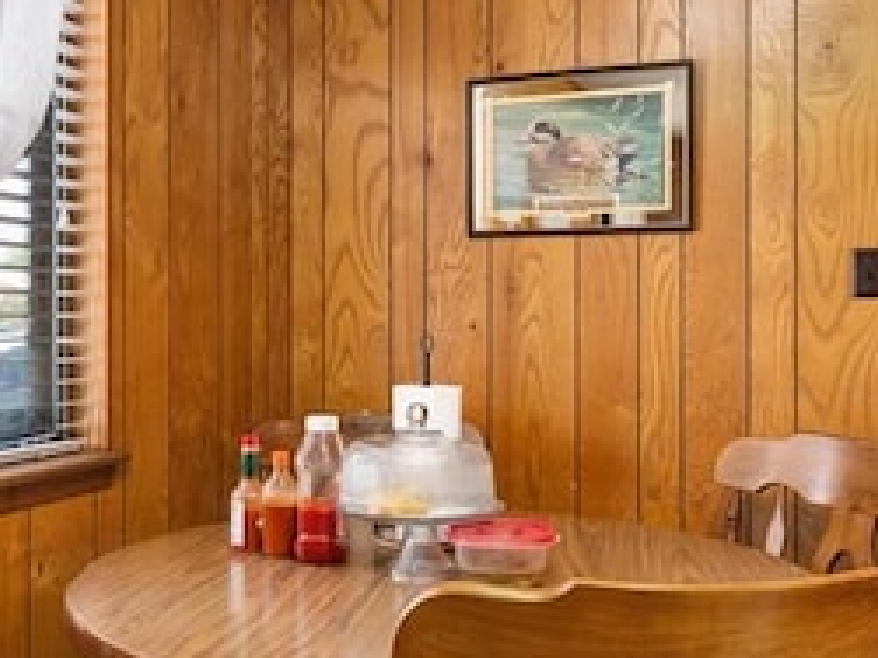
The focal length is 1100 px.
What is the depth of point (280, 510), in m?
1.934
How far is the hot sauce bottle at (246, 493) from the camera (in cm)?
199.4
